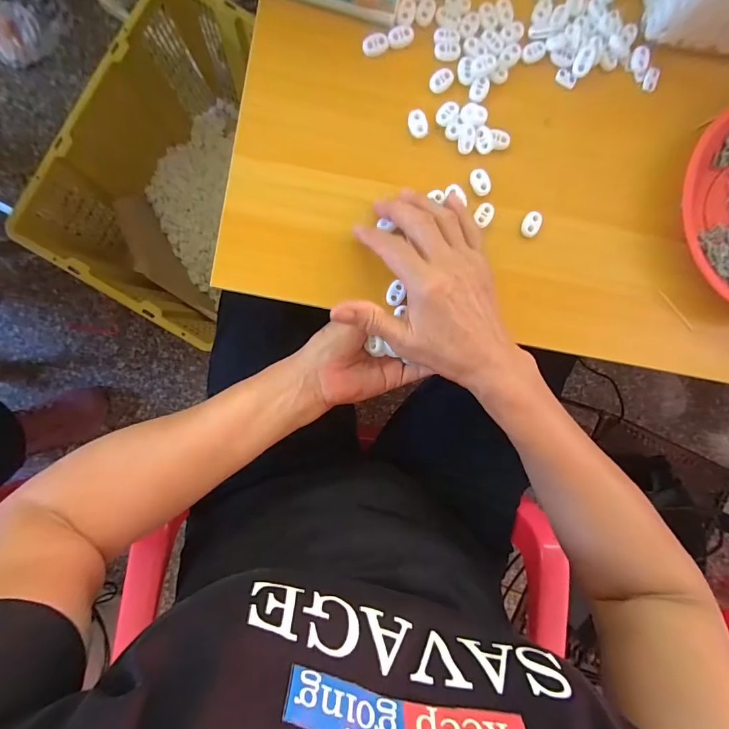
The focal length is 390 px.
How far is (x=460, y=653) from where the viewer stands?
0.681 ft

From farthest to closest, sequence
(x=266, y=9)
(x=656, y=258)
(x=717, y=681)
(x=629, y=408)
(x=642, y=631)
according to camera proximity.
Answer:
(x=629, y=408) > (x=656, y=258) > (x=266, y=9) > (x=642, y=631) > (x=717, y=681)

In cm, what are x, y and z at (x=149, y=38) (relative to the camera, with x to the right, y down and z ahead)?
(-33.8, -51.1, 61.7)

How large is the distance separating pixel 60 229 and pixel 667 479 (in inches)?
38.53

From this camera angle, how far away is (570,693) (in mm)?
193

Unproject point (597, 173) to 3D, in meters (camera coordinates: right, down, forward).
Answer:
(0.211, -0.173, 0.356)

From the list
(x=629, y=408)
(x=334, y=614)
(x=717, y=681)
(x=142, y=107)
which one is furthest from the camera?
(x=629, y=408)

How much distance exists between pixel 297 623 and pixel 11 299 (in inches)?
36.69

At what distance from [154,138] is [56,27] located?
1.029 ft

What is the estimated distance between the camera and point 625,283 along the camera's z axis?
36.1 centimetres

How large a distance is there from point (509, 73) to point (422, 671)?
0.450m

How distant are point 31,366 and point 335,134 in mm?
831

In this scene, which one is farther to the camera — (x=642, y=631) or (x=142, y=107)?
(x=142, y=107)

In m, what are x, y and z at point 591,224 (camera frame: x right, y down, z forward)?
(0.206, -0.127, 0.357)

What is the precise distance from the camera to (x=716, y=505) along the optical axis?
1.904 ft

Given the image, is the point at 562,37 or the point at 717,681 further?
the point at 562,37

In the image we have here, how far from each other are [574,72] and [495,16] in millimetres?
84

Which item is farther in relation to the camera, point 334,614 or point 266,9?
point 266,9

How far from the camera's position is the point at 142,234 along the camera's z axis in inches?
26.61

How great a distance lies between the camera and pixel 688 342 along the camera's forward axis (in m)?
0.368

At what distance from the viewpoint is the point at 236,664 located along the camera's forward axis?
16.4 cm

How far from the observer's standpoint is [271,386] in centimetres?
33.1

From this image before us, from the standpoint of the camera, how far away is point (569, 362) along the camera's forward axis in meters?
0.449
